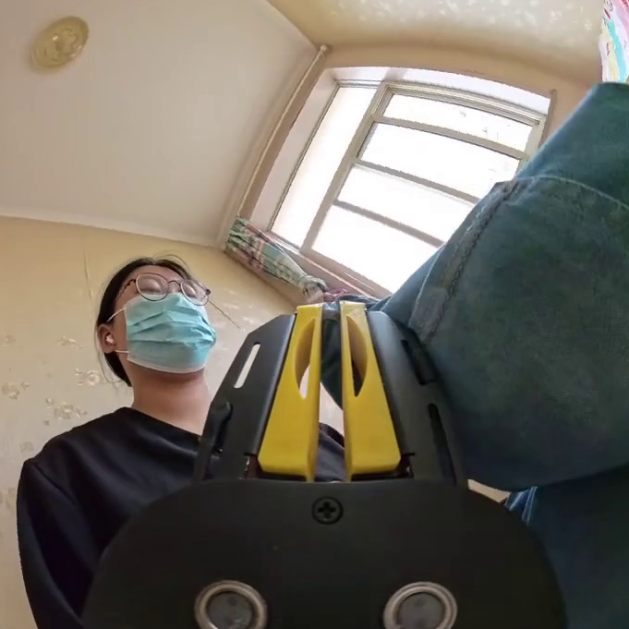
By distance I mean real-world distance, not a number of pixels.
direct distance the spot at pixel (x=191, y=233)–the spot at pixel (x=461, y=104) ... 2.52 m
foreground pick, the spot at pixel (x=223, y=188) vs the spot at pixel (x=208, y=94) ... the spot at pixel (x=208, y=94)
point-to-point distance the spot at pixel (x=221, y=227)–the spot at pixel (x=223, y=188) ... 0.39 m
